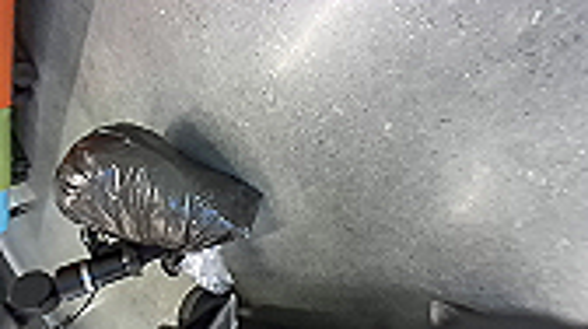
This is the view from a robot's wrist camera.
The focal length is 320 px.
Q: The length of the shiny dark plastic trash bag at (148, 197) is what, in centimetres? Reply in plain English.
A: The estimated length of the shiny dark plastic trash bag at (148, 197) is 31.0 centimetres.
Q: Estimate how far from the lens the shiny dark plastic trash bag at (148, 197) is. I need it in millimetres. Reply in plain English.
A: From the viewpoint of this photo, the shiny dark plastic trash bag at (148, 197) is 499 millimetres away.
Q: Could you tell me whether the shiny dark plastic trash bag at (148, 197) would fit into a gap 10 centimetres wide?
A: no
